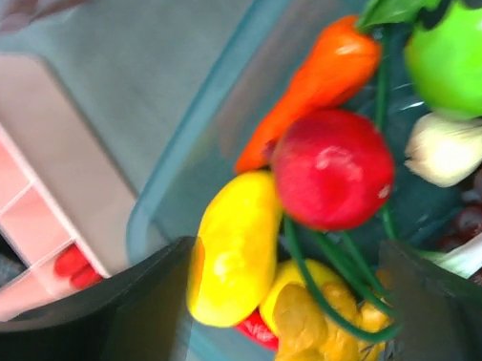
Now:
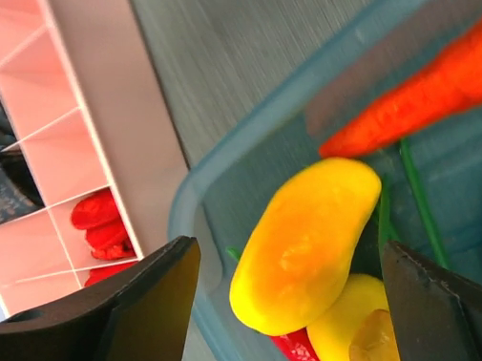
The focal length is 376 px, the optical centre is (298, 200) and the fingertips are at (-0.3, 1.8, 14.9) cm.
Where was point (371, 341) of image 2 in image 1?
[285, 308]
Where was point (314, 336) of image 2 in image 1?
[264, 315]
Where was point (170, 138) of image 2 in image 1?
[116, 180]
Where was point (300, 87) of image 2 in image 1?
[195, 123]
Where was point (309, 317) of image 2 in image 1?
[251, 302]
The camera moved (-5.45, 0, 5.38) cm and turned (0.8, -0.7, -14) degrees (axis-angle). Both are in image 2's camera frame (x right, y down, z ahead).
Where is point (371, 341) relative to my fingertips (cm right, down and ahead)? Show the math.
Same point in image 1: (285, 308)
Lens distortion: small
Corrected for the turn = (285, 308) rotated by (-0.8, 0.7, 14) degrees = (263, 308)
Shift in x = 263 - 371 = -108 px
Pixels from centre = 263 - 298 = -35 px
Depth = (focal length · move right - pixels from centre · move ahead) / shift = (376 · (-5.45) - (-35) · 5.38) / (-108) = (-2049.2 - (-188.3)) / (-108) = -1860.9 / (-108) = 17.2 cm
Right of the camera = (x - centre x) · depth / focal length = (371 - 298) · 17.2 / 376 = 3.3 cm
Down from the camera = (y - centre y) · depth / focal length = (341 - 200) · 17.2 / 376 = 6.4 cm
Offset = (right, down, depth) - fingertips = (3.3, 6.4, 17.2) - (-0.3, 1.8, 14.9) = (3.6, 4.6, 2.3) cm
If I closed now, would that point be between the fingertips? no
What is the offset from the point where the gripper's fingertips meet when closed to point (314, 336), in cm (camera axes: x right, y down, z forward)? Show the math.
Same point in image 1: (264, 315)
Lens distortion: small
Corrected for the turn = (264, 315) rotated by (-0.8, 0.7, 14) degrees = (241, 309)
Shift in x = 241 - 314 = -73 px
Pixels from centre = 241 - 298 = -57 px
Depth = (focal length · move right - pixels from centre · move ahead) / shift = (376 · (-5.45) - (-57) · 5.38) / (-73) = (-2049.2 - (-306.66)) / (-73) = -1742.54 / (-73) = 23.9 cm
Right of the camera = (x - centre x) · depth / focal length = (314 - 298) · 23.9 / 376 = 1.0 cm
Down from the camera = (y - centre y) · depth / focal length = (336 - 200) · 23.9 / 376 = 8.6 cm
Offset = (right, down, depth) - fingertips = (1.0, 8.6, 23.9) - (-0.3, 1.8, 14.9) = (1.3, 6.8, 9.0) cm
If I closed now, would that point be between the fingertips? no
